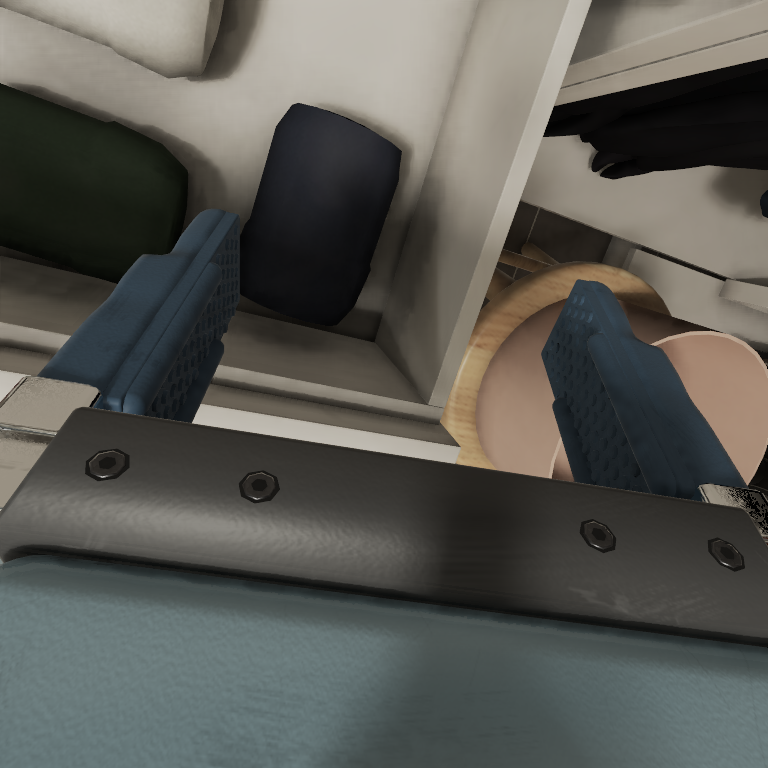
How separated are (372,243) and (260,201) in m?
0.07

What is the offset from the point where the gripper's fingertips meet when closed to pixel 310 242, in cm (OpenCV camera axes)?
(-4.7, -5.3, 14.1)

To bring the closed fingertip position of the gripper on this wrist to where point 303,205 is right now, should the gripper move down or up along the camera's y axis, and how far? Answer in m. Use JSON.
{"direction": "up", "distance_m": 0.071}

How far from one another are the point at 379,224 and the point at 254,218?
0.07 m

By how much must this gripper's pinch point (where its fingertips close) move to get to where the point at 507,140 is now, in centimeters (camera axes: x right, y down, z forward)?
(5.7, -9.5, 10.8)

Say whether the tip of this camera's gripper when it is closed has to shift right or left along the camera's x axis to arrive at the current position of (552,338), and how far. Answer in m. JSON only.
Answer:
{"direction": "right", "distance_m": 0.046}

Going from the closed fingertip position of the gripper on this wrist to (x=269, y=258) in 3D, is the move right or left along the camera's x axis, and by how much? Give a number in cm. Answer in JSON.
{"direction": "left", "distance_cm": 7.0}

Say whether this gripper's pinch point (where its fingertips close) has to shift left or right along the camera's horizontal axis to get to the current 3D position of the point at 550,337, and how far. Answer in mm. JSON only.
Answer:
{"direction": "right", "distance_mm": 46}

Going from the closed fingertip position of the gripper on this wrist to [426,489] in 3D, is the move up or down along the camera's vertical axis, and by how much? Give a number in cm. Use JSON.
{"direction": "down", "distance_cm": 4.2}

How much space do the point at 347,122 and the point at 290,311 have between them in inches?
4.23

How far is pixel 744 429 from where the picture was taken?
0.49 m

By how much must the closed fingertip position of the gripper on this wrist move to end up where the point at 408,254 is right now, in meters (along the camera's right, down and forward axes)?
(0.012, -0.064, 0.211)

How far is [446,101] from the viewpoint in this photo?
1.140 feet

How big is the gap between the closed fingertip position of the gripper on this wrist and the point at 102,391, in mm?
90

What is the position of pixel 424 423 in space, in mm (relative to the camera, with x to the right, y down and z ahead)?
(23, 22, 290)

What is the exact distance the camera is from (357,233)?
0.30 m

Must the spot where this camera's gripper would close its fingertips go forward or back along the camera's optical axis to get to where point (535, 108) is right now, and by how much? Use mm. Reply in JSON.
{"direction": "forward", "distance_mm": 92}

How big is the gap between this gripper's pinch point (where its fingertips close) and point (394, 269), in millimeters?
236

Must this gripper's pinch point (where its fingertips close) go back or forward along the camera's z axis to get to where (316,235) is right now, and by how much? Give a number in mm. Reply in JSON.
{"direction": "forward", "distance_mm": 140}

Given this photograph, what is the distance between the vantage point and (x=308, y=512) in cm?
6.0
